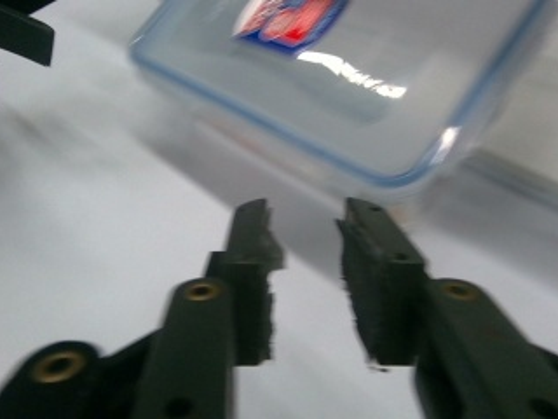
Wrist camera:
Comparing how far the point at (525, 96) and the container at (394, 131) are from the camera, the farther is the point at (525, 96).
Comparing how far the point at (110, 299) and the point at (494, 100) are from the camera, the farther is the point at (110, 299).
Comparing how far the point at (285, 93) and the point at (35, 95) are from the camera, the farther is the point at (35, 95).
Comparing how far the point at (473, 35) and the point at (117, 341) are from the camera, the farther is the point at (117, 341).
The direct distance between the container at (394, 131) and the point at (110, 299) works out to 0.168 m.
